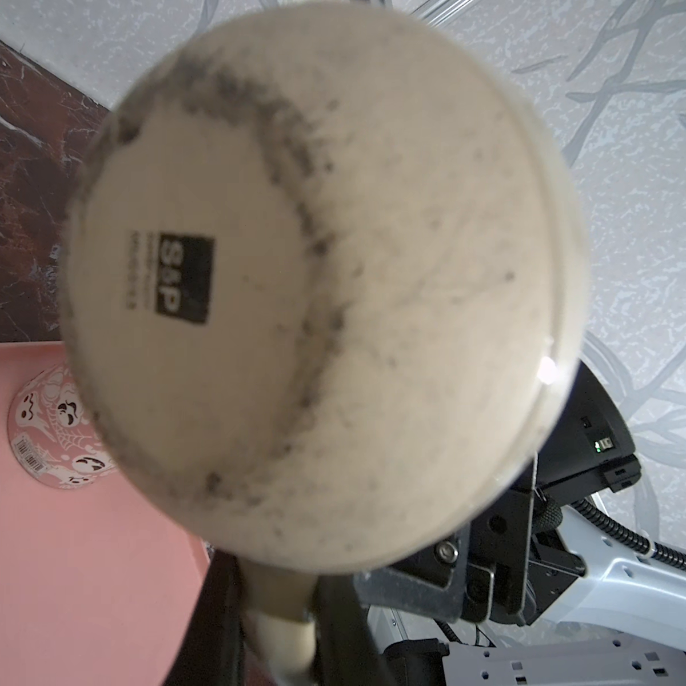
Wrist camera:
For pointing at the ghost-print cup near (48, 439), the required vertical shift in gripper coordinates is down.
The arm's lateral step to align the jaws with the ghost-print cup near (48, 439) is 15.5 centimeters left.
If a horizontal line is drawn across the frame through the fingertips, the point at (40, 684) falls below it.
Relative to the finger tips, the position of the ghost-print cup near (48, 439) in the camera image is higher.
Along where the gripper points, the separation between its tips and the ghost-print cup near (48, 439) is 13.1 centimeters.
